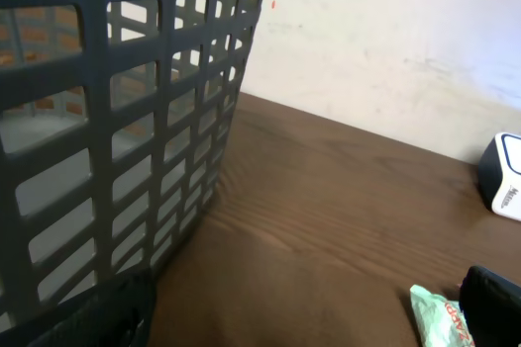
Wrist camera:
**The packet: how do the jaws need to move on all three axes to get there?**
4.4 inches to the right, 6.1 inches down and 4.3 inches forward.

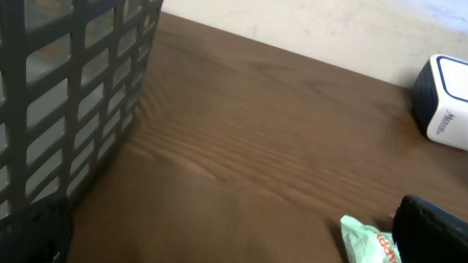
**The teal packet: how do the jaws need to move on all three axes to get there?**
4.4 inches to the right, 6.1 inches down and 4.3 inches forward.

